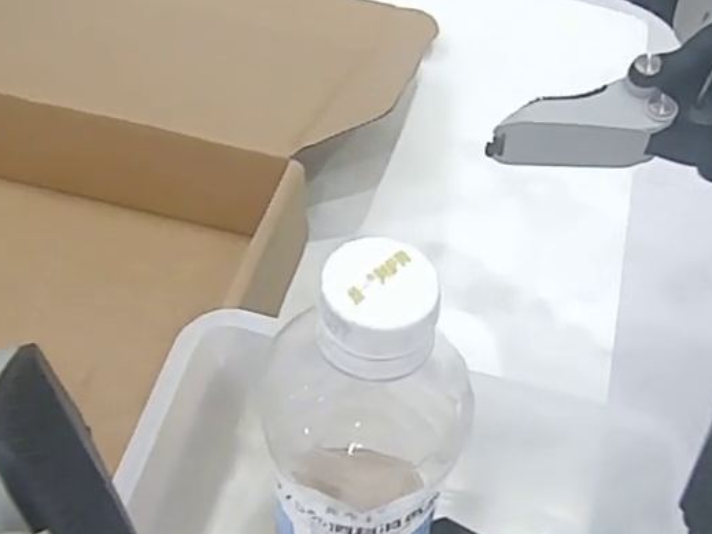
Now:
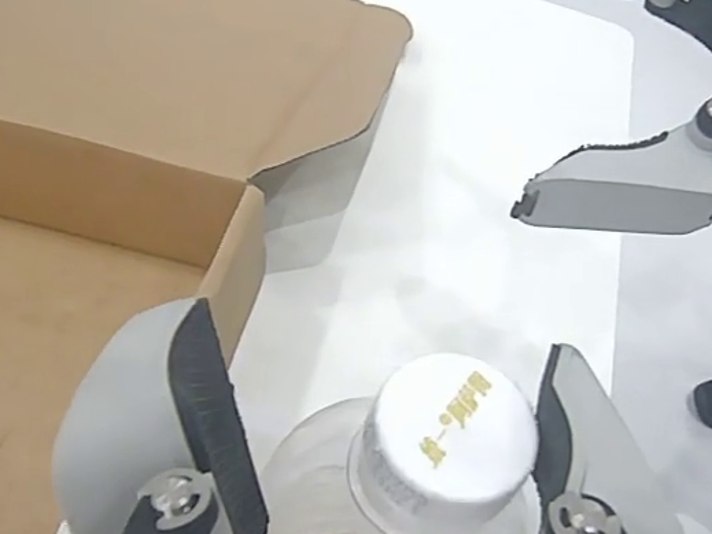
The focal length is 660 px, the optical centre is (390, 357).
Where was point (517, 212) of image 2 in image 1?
[491, 151]
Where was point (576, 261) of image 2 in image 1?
[587, 227]
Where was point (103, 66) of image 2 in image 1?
[168, 67]
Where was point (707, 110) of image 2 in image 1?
[635, 66]
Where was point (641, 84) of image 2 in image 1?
hidden
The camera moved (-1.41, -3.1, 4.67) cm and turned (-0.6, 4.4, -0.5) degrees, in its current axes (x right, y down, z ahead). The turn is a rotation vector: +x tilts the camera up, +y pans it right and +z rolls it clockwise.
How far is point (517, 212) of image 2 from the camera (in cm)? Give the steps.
Match in image 1: (491, 151)
Lens distortion: small
Without the rotation = (491, 151) rotated by (0.6, -4.4, 0.5) degrees = (442, 146)
Shift in x = 442 − 517 = -75 px
Pixels from centre = 442 − 390 = 52 px
Depth = (focal length × move right − pixels from centre × move ahead) ÷ shift = (660 × (-1.41) − 52 × 4.67) ÷ (-75) = (-930.6 − 242.84) ÷ (-75) = -1173.44 ÷ (-75) = 15.6 cm
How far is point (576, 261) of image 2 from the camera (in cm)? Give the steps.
Match in image 1: (587, 227)
Lens distortion: small
Without the rotation = (587, 227) rotated by (0.6, -4.4, 0.5) degrees = (534, 224)
Shift in x = 534 − 576 = -42 px
Pixels from centre = 534 − 390 = 144 px
Depth = (focal length × move right − pixels from centre × move ahead) ÷ shift = (660 × (-1.41) − 144 × 4.67) ÷ (-42) = (-930.6 − 672.48) ÷ (-42) = -1603.08 ÷ (-42) = 38.2 cm
